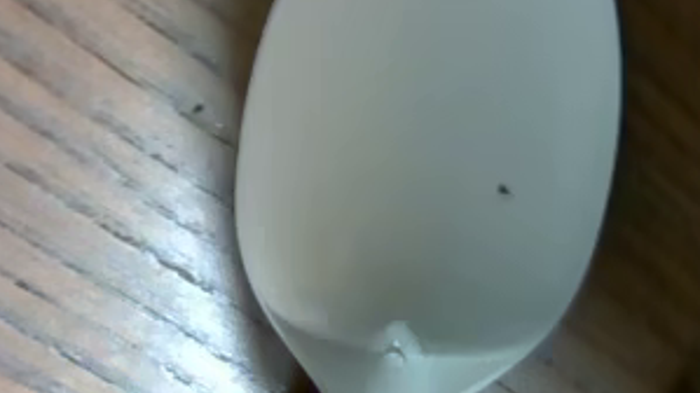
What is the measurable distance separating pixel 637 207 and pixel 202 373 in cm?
5.6

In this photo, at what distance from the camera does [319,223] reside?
82 millimetres

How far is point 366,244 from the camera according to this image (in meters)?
0.08

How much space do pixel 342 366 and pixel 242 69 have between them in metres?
0.04

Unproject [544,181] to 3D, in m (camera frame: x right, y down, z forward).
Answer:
(0.020, -0.002, 0.077)

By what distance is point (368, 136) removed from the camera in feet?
0.26

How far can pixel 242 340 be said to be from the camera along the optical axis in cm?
9.5

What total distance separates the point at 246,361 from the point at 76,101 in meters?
0.04

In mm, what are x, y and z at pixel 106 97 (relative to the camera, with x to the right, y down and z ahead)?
(-25, -10, 85)

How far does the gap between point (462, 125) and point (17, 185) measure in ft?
0.16

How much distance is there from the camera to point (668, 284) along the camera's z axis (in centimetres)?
8.2

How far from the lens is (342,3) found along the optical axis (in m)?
0.07

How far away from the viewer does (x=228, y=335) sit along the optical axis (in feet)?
0.31

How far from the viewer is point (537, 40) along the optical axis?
0.07 meters

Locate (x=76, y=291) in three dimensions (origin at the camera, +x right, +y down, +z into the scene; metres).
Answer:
(-0.031, 0.011, 0.095)

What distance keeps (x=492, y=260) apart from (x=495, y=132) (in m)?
0.01

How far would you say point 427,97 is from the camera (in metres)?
0.07

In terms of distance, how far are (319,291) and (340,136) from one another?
0.02m
